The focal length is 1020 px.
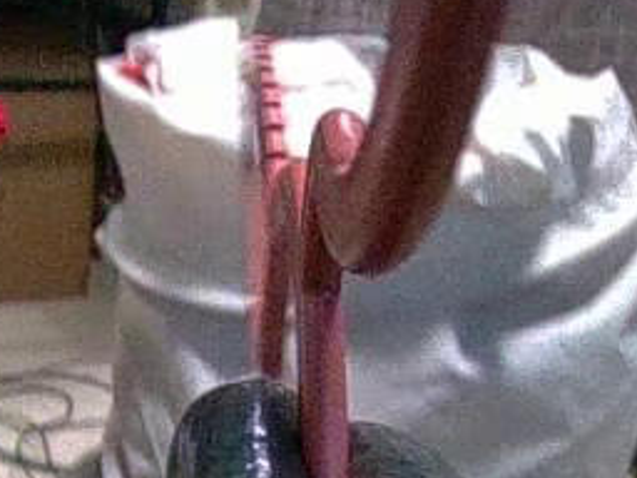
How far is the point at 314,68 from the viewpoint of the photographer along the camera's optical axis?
754 millimetres

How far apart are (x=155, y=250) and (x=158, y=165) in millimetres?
60

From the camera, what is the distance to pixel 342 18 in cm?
98.6

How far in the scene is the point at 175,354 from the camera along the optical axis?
671 mm

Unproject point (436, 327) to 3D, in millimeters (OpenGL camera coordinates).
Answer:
(64, -50, -559)

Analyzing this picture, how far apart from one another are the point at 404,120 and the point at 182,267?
0.593 meters

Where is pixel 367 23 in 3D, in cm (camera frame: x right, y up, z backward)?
(4.3, 19.9, -98.5)

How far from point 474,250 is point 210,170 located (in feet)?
0.546

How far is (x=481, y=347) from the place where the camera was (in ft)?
1.840

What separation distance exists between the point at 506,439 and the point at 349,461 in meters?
0.520

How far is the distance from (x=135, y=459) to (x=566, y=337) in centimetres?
33.3

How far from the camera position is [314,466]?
7.7cm

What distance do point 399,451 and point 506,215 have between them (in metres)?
0.462

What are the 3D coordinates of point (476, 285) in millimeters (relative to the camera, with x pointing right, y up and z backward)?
(84, -26, -550)

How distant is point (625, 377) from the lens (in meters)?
0.599

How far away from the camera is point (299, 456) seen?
0.079 m

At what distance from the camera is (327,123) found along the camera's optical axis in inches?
3.16

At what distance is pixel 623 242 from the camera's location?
1.895 feet
